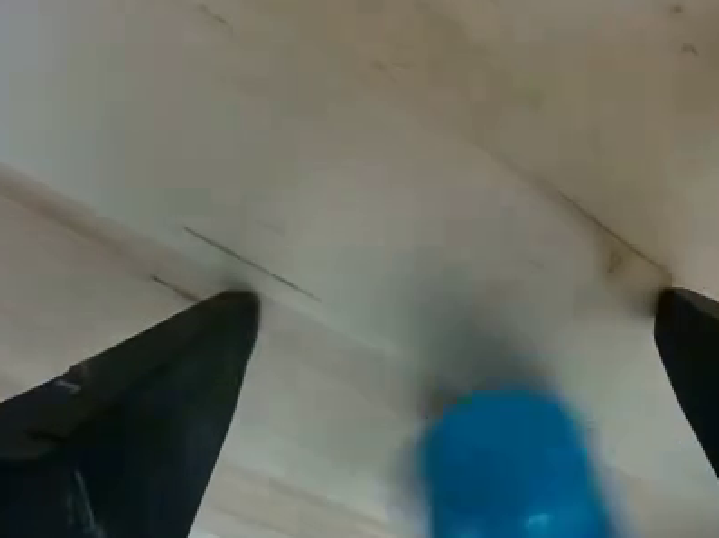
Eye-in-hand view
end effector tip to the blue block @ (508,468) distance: 2.9cm.
